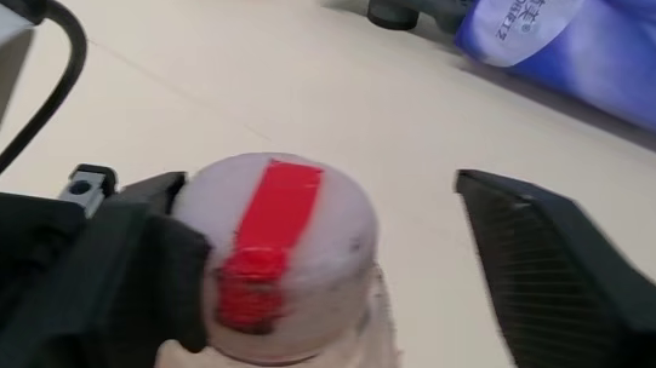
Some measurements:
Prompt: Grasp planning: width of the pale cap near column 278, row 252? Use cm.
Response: 3.3 centimeters

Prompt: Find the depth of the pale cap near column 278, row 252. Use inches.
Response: 3.3 inches

